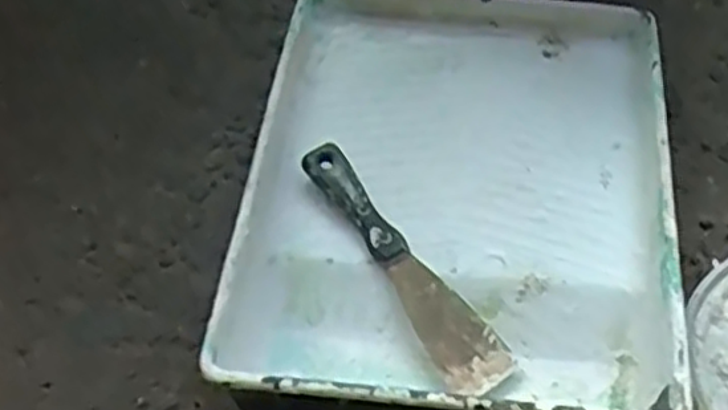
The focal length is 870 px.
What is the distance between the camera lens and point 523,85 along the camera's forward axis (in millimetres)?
687

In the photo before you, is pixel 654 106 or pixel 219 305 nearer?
pixel 219 305

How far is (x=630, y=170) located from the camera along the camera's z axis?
63.1cm

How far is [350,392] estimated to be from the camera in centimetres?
49.0

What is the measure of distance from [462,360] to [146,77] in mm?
365

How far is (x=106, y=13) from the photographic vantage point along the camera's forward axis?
2.389 feet

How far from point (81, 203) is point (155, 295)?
4.40 inches

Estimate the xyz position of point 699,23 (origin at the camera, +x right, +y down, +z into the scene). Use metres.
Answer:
(0.286, -0.155, 0.732)

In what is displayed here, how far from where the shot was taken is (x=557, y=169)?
642 millimetres

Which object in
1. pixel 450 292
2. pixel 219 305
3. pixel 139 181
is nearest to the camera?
pixel 219 305

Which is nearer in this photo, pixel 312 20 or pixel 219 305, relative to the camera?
pixel 219 305

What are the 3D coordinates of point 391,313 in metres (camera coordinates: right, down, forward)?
(0.019, 0.074, 0.593)

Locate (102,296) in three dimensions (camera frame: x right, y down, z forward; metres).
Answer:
(-0.189, 0.066, 0.638)

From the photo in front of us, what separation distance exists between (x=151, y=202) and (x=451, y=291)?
9.65 inches

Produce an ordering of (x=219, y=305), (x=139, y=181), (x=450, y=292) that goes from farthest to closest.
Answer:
(x=139, y=181) → (x=450, y=292) → (x=219, y=305)

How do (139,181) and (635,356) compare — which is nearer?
(635,356)

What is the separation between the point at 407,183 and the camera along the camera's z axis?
633mm

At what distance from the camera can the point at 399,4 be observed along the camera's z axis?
0.714 m

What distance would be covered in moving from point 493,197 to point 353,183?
0.104 metres

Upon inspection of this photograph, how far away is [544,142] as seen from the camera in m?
0.657

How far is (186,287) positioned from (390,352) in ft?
0.509

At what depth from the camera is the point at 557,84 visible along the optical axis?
68.5 cm

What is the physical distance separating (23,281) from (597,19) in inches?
19.45
